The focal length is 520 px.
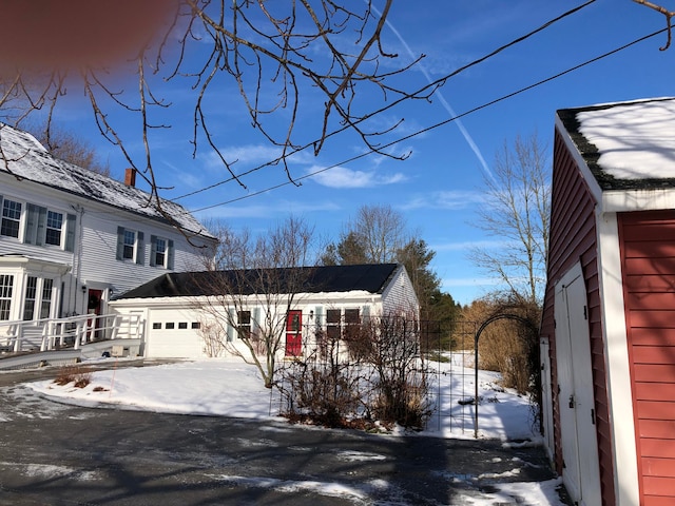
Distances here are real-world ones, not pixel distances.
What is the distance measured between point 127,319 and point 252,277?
25.2 ft

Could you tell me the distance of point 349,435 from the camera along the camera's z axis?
31.0 ft

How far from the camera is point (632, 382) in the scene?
3.62 m

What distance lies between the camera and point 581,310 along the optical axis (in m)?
4.76

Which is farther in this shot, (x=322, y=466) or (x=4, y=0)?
(x=322, y=466)

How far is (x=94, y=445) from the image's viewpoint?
798 centimetres

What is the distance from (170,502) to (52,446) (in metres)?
3.41

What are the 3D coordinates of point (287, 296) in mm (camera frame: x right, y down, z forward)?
(-1727, 1509, 18094)

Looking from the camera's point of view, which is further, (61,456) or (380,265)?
(380,265)

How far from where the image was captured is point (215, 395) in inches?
496

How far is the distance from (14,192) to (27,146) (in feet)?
8.62

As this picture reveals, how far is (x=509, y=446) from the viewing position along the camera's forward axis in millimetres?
9070

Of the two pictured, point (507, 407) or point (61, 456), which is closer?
point (61, 456)

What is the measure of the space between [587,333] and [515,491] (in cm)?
285

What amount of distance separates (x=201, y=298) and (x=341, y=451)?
45.7 feet

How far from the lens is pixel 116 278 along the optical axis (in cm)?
2278

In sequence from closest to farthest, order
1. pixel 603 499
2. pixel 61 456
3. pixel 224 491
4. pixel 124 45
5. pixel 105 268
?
pixel 124 45, pixel 603 499, pixel 224 491, pixel 61 456, pixel 105 268

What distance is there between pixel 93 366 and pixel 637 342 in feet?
54.0

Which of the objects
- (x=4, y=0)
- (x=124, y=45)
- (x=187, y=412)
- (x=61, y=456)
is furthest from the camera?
(x=187, y=412)

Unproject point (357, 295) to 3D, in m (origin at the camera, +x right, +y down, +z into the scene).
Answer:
(0.73, 1.60, 19.64)

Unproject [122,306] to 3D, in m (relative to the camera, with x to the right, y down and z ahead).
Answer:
(-9.12, 2.26, 22.30)

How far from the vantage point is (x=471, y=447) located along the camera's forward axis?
8906 mm

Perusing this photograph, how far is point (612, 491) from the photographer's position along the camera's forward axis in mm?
3865
